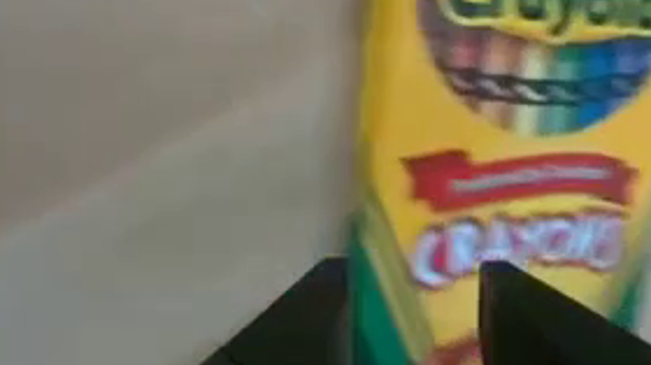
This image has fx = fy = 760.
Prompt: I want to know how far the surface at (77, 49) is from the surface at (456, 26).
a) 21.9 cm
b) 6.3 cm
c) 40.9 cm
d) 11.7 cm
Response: b

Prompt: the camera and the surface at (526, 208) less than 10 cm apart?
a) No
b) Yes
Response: a

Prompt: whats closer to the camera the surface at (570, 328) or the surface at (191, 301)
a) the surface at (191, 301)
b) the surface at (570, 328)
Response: b

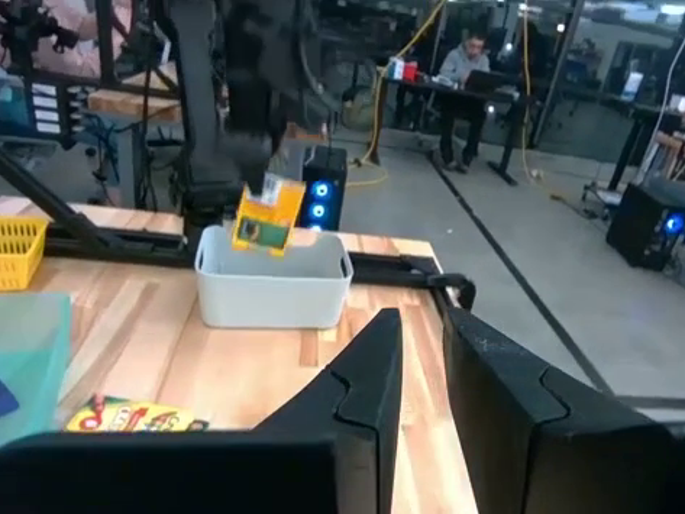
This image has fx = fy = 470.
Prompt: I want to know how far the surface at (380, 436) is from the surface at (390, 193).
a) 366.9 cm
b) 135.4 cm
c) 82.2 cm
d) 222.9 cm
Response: a

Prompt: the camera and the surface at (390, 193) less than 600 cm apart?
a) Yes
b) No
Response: a

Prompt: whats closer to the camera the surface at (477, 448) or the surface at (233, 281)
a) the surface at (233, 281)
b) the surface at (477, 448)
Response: b

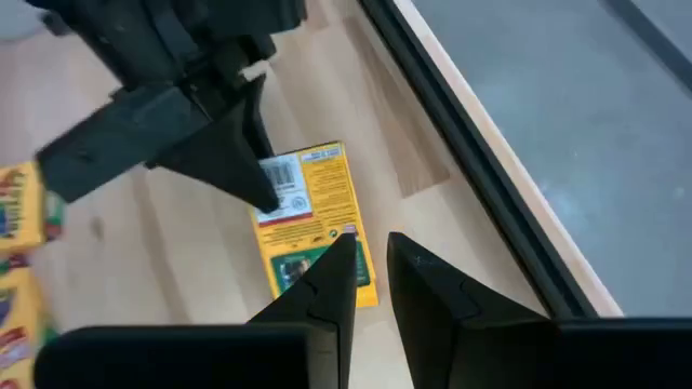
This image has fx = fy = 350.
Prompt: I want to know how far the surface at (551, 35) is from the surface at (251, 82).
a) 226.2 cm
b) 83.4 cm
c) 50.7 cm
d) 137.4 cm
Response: d

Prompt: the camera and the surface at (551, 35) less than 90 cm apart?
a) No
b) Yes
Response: a

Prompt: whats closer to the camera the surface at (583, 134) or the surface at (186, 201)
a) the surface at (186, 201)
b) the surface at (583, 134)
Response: a

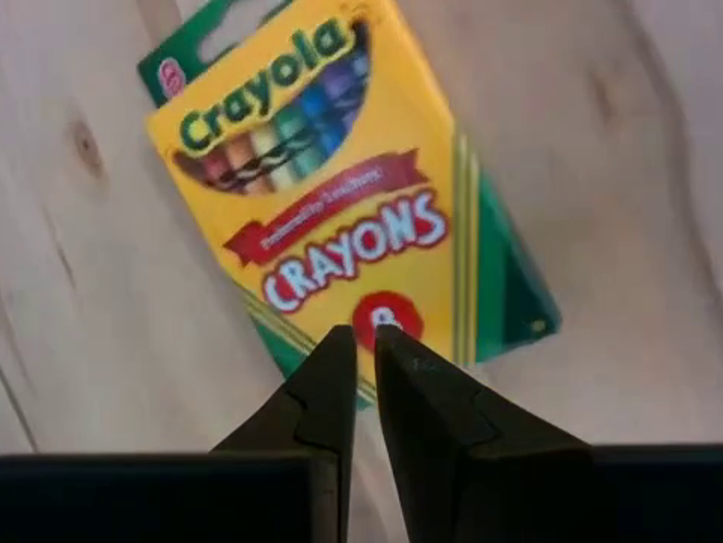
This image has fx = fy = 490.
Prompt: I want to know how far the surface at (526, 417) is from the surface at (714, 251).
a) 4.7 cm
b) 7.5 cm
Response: b

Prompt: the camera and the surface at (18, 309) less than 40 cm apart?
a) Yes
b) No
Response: a

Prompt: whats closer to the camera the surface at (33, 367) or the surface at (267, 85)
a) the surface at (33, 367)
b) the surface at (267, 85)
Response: b

